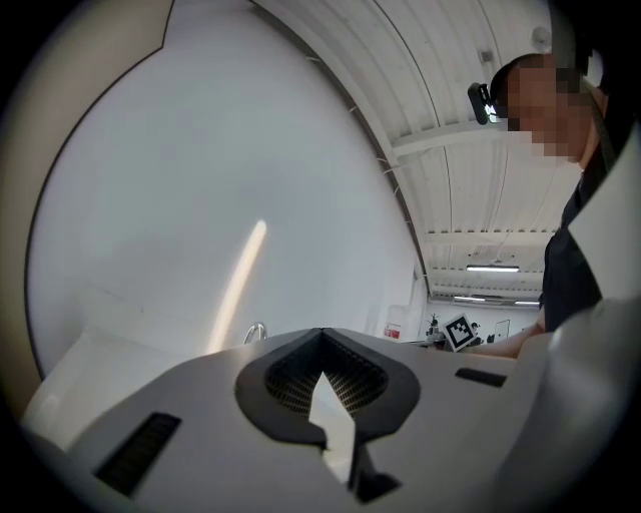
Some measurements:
the curved tap @ x=254, y=333 depth beyond the surface at x=220, y=289 ... 0.081 m
viewer distance to the surface at x=279, y=204 ... 0.631 m
farther from viewpoint the surface at x=261, y=312 vs the surface at x=404, y=294 ... The surface at x=404, y=294
the surface at x=455, y=207 depth from viewpoint ... 1.782 m
camera depth of the surface at x=198, y=233 ... 0.405 m
distance from camera to the surface at x=385, y=267 ... 1.542 m
